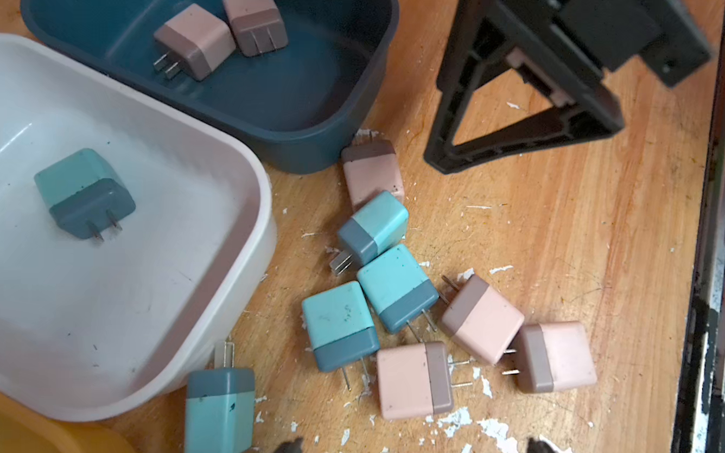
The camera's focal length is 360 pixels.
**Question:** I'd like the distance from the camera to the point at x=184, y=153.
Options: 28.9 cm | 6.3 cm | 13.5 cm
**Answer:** 28.9 cm

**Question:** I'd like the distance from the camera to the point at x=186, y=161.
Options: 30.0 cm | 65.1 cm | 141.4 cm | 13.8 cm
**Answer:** 30.0 cm

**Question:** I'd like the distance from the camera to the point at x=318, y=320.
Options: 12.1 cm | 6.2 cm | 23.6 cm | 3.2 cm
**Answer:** 23.6 cm

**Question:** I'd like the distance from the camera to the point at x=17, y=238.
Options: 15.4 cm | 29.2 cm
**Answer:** 29.2 cm

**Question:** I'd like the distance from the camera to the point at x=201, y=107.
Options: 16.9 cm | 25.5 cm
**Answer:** 25.5 cm

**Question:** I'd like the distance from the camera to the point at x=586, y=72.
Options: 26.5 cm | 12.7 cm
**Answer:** 12.7 cm

